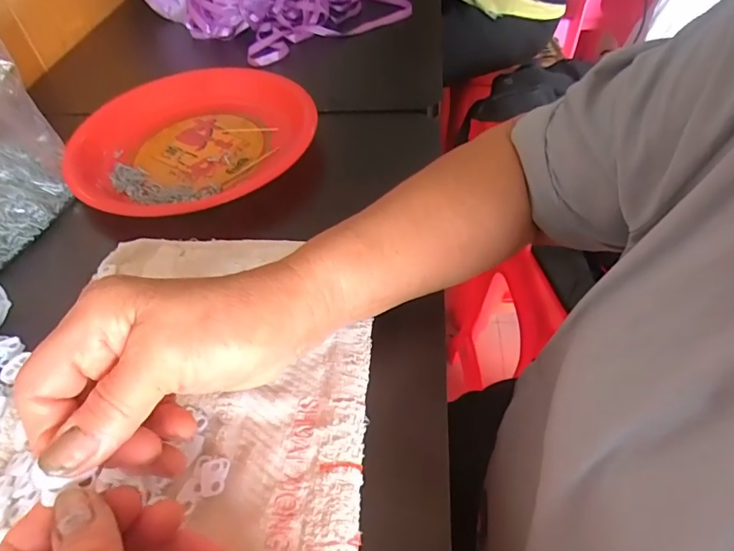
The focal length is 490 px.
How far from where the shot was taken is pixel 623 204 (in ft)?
0.854

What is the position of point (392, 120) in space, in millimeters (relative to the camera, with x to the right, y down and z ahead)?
(25, -158, 495)

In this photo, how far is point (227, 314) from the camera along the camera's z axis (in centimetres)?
20.2

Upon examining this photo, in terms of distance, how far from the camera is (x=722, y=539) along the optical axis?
16.8 centimetres

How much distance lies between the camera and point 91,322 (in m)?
0.191

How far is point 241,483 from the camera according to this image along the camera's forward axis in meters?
0.255

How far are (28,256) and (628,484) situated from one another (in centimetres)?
44.6

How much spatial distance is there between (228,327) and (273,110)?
13.88 inches

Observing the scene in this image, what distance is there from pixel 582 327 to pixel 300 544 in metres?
0.187

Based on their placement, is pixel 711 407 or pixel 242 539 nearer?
pixel 711 407

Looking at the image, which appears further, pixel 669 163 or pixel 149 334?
pixel 669 163

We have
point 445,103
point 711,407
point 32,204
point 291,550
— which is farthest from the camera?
point 445,103

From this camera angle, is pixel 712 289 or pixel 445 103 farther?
pixel 445 103

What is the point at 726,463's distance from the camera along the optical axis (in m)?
0.174

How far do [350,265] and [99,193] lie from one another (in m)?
0.273

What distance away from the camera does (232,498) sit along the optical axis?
25.0 centimetres

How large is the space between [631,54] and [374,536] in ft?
1.109

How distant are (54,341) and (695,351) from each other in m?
0.258

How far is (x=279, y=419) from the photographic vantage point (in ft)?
0.911

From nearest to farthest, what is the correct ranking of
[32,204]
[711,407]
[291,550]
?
[711,407] → [291,550] → [32,204]

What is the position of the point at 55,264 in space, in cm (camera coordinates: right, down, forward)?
(-25.5, -0.9, 39.8)

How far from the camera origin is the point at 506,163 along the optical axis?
1.051 ft

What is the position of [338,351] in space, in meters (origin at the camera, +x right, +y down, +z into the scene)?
(-0.017, 0.047, 0.300)
